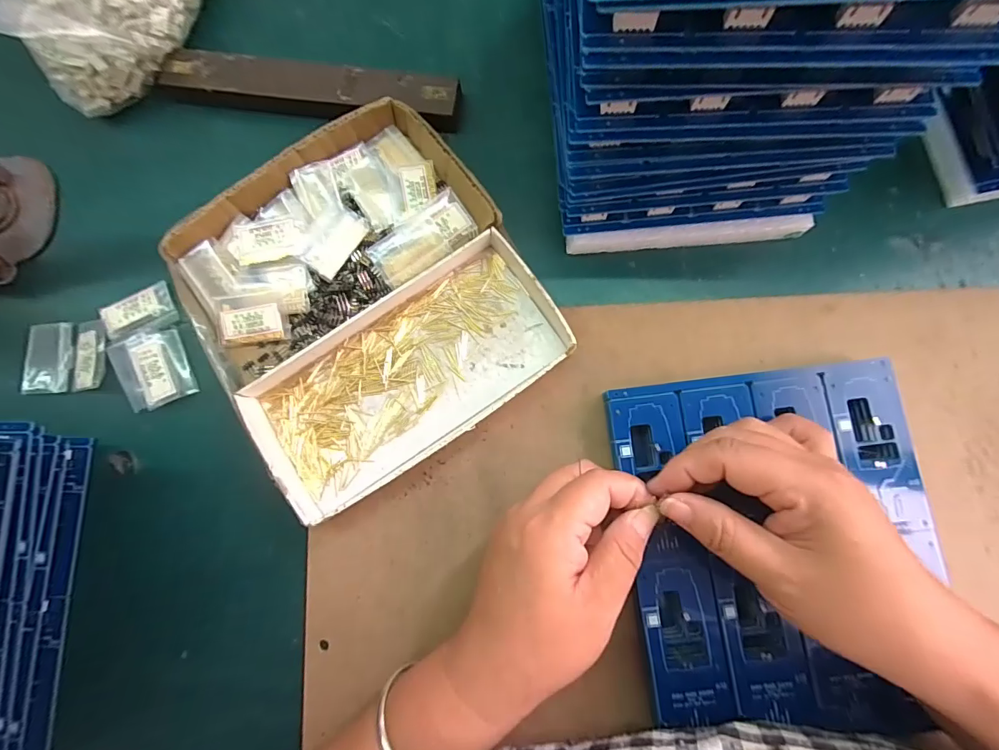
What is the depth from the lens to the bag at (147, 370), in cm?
29.1
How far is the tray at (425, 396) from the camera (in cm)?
27.6
